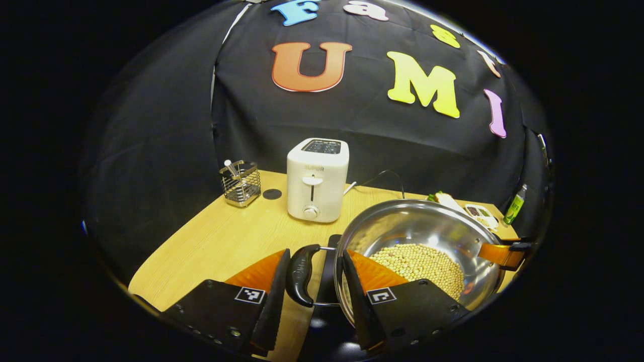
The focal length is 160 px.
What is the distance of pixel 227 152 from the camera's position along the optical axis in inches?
23.36

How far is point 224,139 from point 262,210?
0.45 m

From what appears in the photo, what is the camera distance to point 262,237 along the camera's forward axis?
26.9 cm

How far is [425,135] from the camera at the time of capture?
0.52m

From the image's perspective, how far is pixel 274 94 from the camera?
492 millimetres

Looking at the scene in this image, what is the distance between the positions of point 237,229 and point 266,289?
0.24 meters

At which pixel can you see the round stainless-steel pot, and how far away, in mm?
(427, 226), 221 mm

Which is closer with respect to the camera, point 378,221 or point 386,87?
point 378,221

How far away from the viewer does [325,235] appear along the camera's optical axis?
30.0 centimetres

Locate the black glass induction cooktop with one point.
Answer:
(327, 264)

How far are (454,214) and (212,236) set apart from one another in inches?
17.51

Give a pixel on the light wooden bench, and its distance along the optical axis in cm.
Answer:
[216, 241], 23.1 cm

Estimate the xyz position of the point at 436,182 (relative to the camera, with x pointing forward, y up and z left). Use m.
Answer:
(0.570, 0.003, -0.499)

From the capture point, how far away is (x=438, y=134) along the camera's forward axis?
50.2 centimetres

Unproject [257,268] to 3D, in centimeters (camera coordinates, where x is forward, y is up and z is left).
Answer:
(10.1, -7.5, 4.9)

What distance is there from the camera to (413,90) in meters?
0.46

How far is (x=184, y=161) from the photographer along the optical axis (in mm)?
455

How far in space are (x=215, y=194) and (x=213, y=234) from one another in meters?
0.46

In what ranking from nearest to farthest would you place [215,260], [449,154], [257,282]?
[257,282] < [215,260] < [449,154]

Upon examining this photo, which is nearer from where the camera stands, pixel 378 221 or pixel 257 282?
pixel 257 282
